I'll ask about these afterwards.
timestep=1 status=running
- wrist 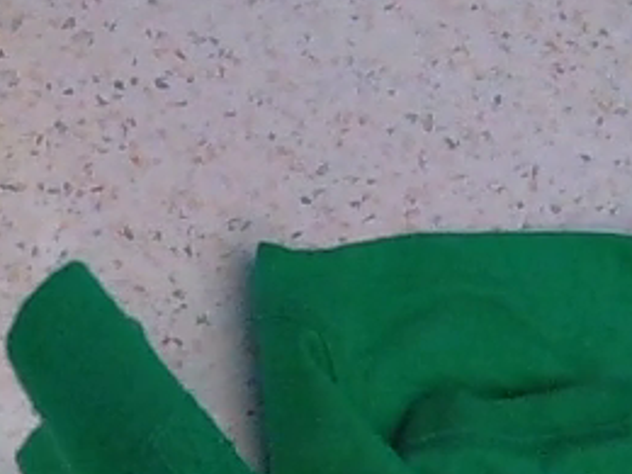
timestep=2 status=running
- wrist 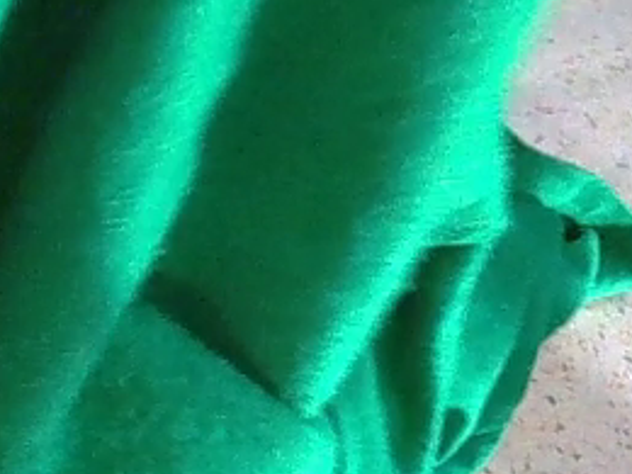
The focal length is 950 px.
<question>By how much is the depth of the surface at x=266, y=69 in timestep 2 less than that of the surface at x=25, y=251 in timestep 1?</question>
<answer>151 mm</answer>
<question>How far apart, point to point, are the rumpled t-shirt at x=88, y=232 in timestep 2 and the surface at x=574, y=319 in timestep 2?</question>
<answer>310 mm</answer>
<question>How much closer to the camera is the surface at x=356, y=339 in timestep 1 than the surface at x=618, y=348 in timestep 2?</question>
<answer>107 mm</answer>
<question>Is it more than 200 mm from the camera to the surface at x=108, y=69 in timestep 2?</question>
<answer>no</answer>
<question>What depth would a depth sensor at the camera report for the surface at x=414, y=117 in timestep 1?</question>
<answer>305 mm</answer>
